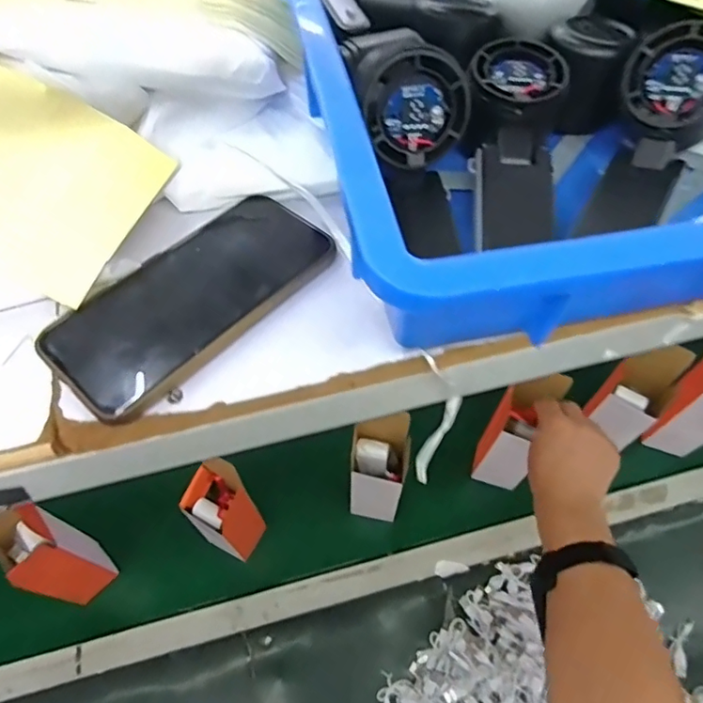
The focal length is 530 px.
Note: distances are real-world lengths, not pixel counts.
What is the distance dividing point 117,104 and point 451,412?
0.902ft

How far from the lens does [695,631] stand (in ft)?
2.282

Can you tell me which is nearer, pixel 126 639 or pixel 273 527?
pixel 126 639

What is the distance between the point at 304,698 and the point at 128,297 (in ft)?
1.966

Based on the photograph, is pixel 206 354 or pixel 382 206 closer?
pixel 382 206

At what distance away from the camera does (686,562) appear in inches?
28.93

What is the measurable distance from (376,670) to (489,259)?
2.105 feet

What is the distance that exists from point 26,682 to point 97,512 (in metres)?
0.226

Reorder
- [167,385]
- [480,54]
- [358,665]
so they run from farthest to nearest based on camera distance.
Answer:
[358,665] > [480,54] > [167,385]

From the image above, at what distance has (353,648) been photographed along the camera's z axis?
68.2 cm

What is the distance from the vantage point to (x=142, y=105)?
331 millimetres

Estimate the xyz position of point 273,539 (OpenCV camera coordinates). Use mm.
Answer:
(-120, 288, 812)

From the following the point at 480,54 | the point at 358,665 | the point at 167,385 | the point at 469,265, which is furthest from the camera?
the point at 358,665

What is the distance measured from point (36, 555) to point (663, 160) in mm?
671

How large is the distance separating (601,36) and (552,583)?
0.417 meters

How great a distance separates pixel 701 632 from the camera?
2.292 ft

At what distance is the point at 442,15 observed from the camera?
1.071 feet

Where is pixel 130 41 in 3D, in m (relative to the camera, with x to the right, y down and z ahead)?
(-0.132, -0.185, 0.317)

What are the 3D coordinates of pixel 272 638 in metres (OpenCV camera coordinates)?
(-0.103, 0.372, 0.689)

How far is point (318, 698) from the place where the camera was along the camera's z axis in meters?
0.668

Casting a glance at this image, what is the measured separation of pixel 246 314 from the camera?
0.287 meters

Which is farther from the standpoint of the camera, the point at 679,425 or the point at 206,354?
the point at 679,425

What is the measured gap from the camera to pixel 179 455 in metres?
0.301
